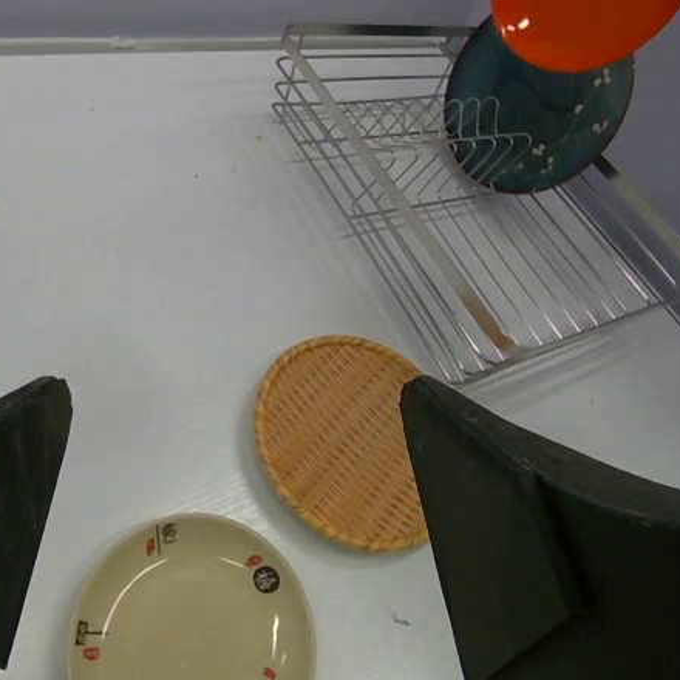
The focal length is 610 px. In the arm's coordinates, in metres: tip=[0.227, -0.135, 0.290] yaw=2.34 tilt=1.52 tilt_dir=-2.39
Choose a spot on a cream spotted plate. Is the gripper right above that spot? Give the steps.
Cream spotted plate: pixel (195, 598)
Going straight down, the gripper lands at: (118, 603)
Error right in the image ~ 0.049 m
Error up in the image ~ 0.006 m
Image right, in the arm's axes = (cos(yaw), sin(yaw)) = (cos(2.34), sin(2.34)) = (-0.696, 0.718)
Image up, in the arm's axes = (-sin(yaw), cos(yaw)) = (-0.718, -0.696)
Move = error right * image right + error up * image up = 0.049 * (-0.696, 0.718) + 0.006 * (-0.718, -0.696) = (-0.038, 0.031) m
Target = tip + move = (0.227, -0.135) + (-0.038, 0.031) = (0.189, -0.104) m
Distance to move = sqrt((-0.038)**2 + 0.031**2) = 0.049 m
Lined up (within 0.02 m)? 0.049 >= 0.02, so no
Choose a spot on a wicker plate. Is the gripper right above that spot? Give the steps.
Wicker plate: pixel (328, 424)
Going straight down, the gripper lands at: (118, 603)
Error right in the image ~ 0.146 m
Error up in the image ~ 0.138 m
Image right, in the arm's axes = (cos(yaw), sin(yaw)) = (cos(2.34), sin(2.34)) = (-0.696, 0.718)
Image up, in the arm's axes = (-sin(yaw), cos(yaw)) = (-0.718, -0.696)
Move = error right * image right + error up * image up = 0.146 * (-0.696, 0.718) + 0.138 * (-0.718, -0.696) = (-0.201, 0.009) m
Target = tip + move = (0.227, -0.135) + (-0.201, 0.009) = (0.026, -0.126) m
Distance to move = sqrt((-0.201)**2 + 0.009**2) = 0.201 m
Lined up (within 0.02 m)? 0.201 >= 0.02, so no
